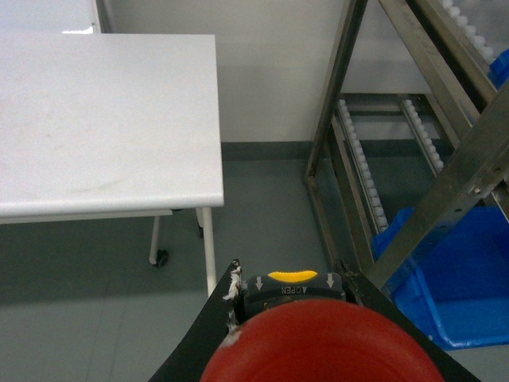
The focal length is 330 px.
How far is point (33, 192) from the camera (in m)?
0.412
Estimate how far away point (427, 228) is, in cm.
58.8
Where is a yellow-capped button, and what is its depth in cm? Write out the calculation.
Location: (301, 276)
Opposite edges: (270, 277), (315, 276)
Span in the image = sqrt((315 - 270)**2 + (277 - 276)**2) = 45 px
Real span ~ 1.2 cm
Depth = focal length * real span / span in the image = 330 * 1.2 / 45 = 8.8 cm
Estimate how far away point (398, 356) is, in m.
0.065
